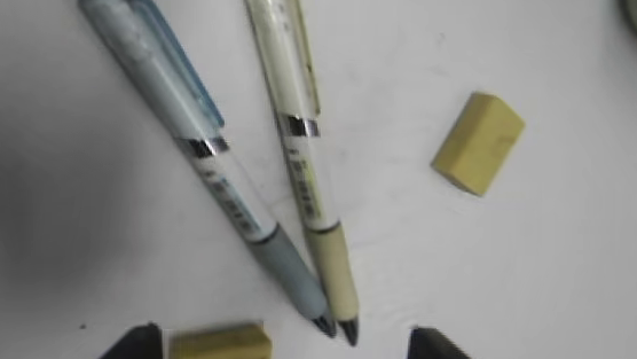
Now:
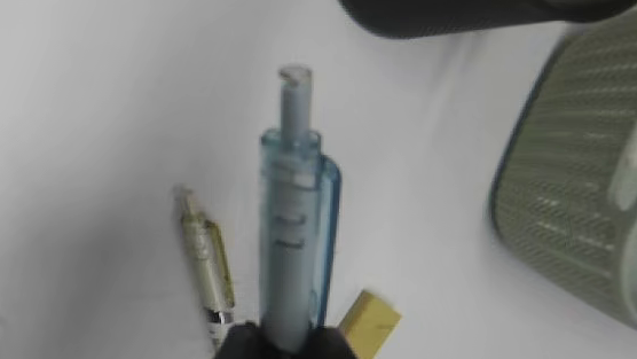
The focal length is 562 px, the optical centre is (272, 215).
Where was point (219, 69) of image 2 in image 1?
out of view
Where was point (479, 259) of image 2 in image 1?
[605, 51]
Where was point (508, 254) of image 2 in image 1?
[634, 45]
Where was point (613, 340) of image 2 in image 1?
out of view
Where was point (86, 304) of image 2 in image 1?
[99, 103]
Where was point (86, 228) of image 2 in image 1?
out of view
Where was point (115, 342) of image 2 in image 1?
[148, 168]
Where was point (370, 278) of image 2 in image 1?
[484, 73]
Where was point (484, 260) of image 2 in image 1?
[609, 53]
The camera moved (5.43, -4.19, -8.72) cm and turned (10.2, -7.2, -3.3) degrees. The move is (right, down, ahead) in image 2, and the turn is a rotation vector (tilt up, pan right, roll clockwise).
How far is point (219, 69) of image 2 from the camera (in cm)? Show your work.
In image 1: out of view, so can't triangulate
Depth by eye ≈ 23.7 cm
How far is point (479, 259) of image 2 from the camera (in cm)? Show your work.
In image 1: (605, 51)
Lens distortion: small
Without the rotation = (605, 51) rotated by (-10.2, 7.2, 3.3) degrees = (702, 168)
Disparity in x = 702 − 479 = 223 px
Pixels from centre = 702 − 272 = 430 px
Depth = (focal length × move right − pixels from centre × move ahead) ÷ disparity = (562 × 5.43 − 430 × (-8.72)) ÷ 223 = (3051.66 − (-3749.6)) ÷ 223 = 6801.26 ÷ 223 = 30.5 cm
